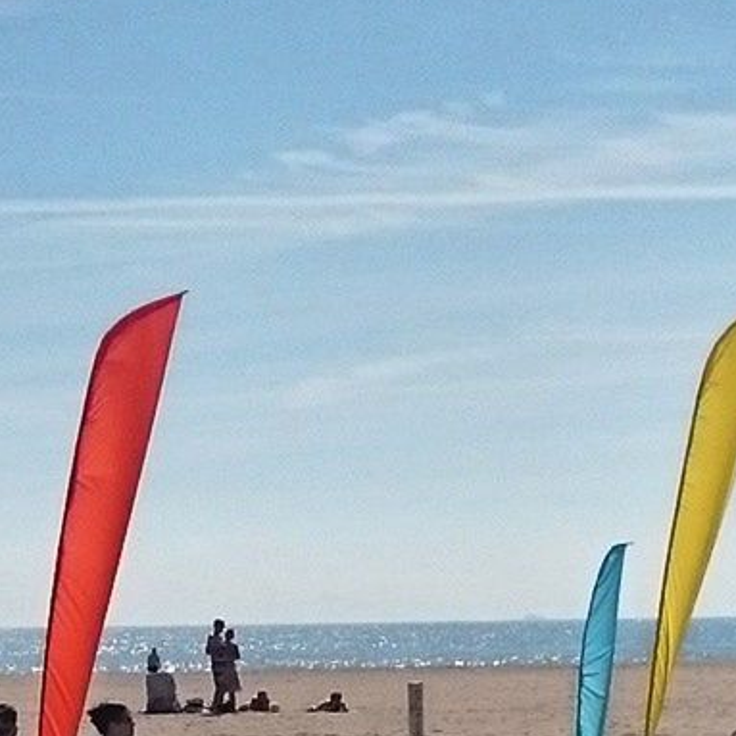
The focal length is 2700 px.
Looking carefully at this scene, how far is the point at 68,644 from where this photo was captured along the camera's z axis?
593 inches

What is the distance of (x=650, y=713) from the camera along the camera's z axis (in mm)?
16287

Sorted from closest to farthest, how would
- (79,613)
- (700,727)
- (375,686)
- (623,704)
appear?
(79,613), (700,727), (623,704), (375,686)

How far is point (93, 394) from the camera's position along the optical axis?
1513cm

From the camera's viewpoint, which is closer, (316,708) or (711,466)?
(711,466)

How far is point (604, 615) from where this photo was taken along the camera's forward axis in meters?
18.4

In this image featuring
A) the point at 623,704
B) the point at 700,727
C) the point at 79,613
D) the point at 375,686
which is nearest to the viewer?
the point at 79,613

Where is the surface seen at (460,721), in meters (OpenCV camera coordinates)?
(1.41, 5.41, 41.12)

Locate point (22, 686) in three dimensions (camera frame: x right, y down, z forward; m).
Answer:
(-8.41, 7.75, 65.34)

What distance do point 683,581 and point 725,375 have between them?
1236 millimetres

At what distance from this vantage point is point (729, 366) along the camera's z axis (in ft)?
50.7

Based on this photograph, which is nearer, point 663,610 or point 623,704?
point 663,610

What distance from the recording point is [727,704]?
4947 centimetres

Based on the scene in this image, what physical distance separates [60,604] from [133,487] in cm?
78

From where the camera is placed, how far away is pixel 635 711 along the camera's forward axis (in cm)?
4304

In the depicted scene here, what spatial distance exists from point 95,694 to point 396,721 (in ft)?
76.3

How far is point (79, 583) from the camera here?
15067 millimetres

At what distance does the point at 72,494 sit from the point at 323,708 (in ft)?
94.4

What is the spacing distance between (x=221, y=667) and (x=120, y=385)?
1009 inches

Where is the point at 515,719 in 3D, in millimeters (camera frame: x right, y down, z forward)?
(2282, 5421, 41467)

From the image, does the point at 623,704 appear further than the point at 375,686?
No

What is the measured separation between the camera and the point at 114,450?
15.1 metres

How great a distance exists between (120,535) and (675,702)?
36.8 m
